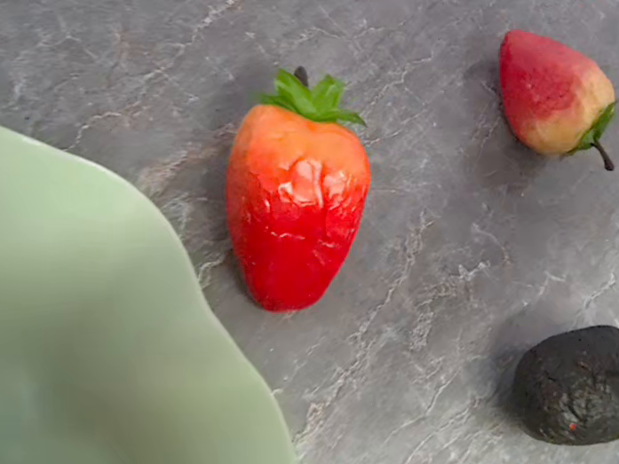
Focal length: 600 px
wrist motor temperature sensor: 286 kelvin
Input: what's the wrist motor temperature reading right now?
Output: it's reading 286 kelvin.
Input: Work out which of pixel [62, 86] and pixel [75, 182] is closer to the camera.
Output: pixel [75, 182]
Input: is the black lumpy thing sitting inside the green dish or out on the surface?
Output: it's out on the surface, not in the dish.
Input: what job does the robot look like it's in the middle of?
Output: it's hard to be sure, but it may be moving the fake fruit into or out of the green dish.
Input: Tell me how far into the scene pixel [559, 216] sits, measured from the camera.
Output: 33.0 centimetres
Input: What's the depth of pixel [107, 255] in this frame?
Output: 18.4 centimetres
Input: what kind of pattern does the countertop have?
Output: it's grey with pale, marble-like veins running through it.
Input: What depth does the camera see the paler strawberry at [553, 95] at?
Output: 29.9 centimetres
